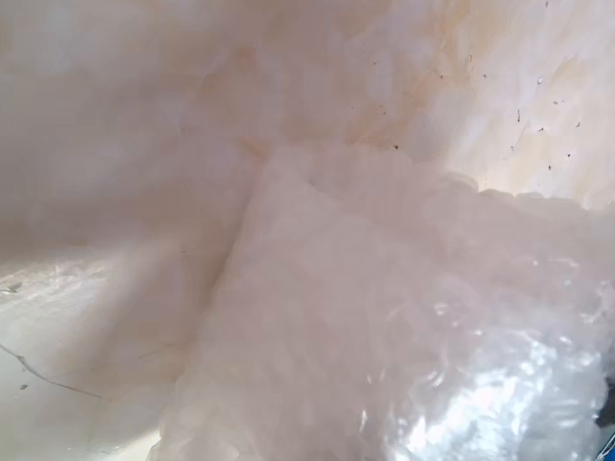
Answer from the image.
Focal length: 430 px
> Find the distance between the surface at 460,48 and the camera.
159 millimetres
> What is the depth value of the surface at 437,42?
152 millimetres
> How far does the surface at 211,262 lie from the point of view of this shot?
135 millimetres
> Has the surface at 142,169 got more than 200 millimetres of space between it and the camera?
no
> How far away from the viewer does the surface at 199,259 sit?
132 millimetres
